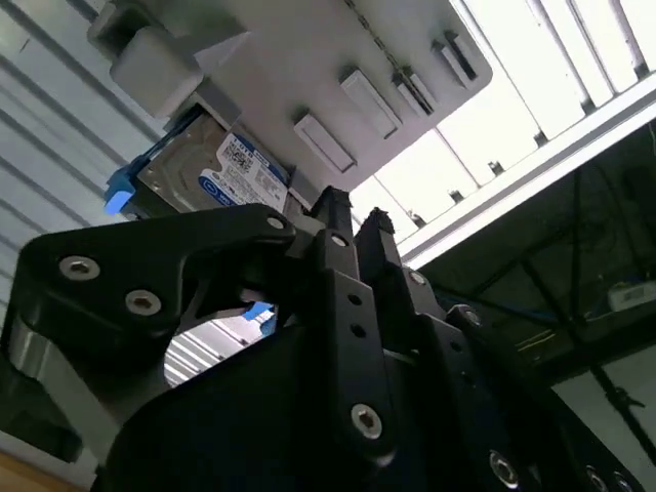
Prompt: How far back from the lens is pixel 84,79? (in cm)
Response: Roughly 31.2 cm

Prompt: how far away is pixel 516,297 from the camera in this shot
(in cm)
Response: Roughly 140.2 cm

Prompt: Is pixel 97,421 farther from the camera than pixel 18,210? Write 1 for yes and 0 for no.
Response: 0

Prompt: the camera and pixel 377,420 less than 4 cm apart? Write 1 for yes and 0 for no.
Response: 0

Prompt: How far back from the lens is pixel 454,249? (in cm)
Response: Roughly 133.4 cm

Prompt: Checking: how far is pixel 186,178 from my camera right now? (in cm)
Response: Roughly 21.5 cm

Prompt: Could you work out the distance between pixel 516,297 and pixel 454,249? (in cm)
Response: Roughly 29.8 cm

